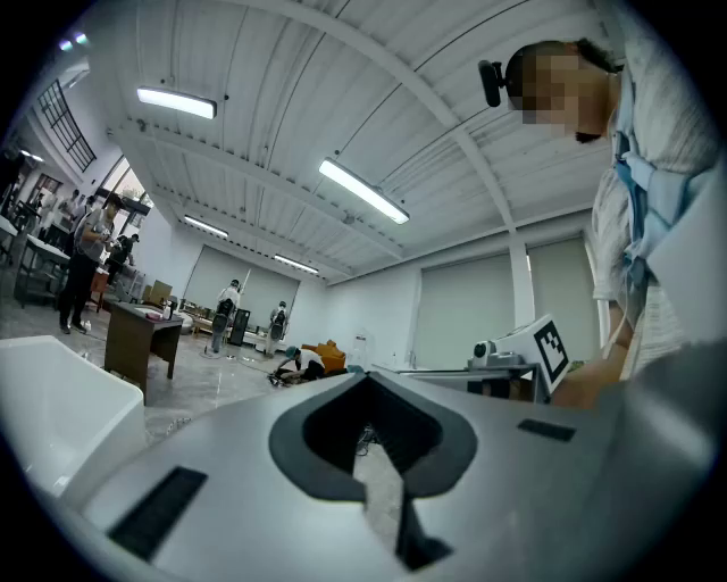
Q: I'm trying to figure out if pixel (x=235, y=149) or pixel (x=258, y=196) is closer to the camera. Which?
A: pixel (x=235, y=149)
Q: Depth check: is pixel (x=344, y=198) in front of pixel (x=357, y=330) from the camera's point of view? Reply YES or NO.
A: YES
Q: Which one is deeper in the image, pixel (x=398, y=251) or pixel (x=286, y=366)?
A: pixel (x=286, y=366)
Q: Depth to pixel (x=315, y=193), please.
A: 2.25 m
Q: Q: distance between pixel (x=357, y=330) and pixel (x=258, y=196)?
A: 3.38 m
